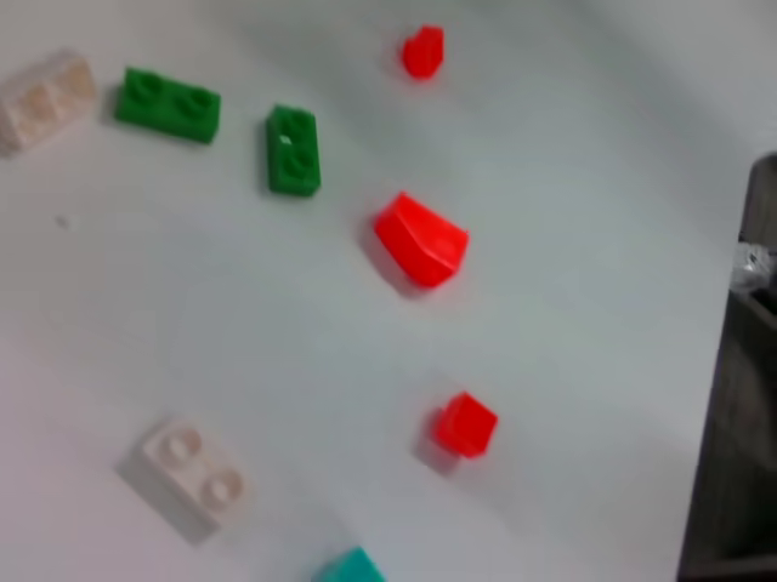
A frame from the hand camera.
### Compute the depth of the small red cube in camera coordinates.
[A] 112 mm
[B] 241 mm
[C] 52 mm
[D] 518 mm
B

### Give me the range from the camera to the red wedge.
[A] 261 mm
[B] 489 mm
[C] 916 mm
A

### Can you estimate how wide the small red cube actually is?
[A] 38 mm
[B] 18 mm
B

